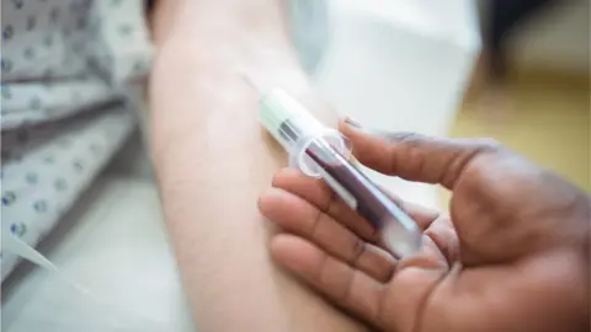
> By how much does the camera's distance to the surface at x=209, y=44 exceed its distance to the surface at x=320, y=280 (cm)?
The depth of the surface at x=209, y=44 exceeds that of the surface at x=320, y=280 by 8.5 cm.
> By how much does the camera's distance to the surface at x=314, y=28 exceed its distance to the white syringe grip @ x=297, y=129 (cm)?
The depth of the surface at x=314, y=28 exceeds that of the white syringe grip @ x=297, y=129 by 12.0 cm.
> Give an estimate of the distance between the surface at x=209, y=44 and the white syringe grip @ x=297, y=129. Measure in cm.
The real-world distance between the surface at x=209, y=44 and the white syringe grip @ x=297, y=129 is approximately 8.4 cm.
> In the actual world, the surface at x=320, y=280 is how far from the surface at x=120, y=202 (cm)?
From the surface at x=320, y=280 to the surface at x=120, y=202 it is 13.8 cm.
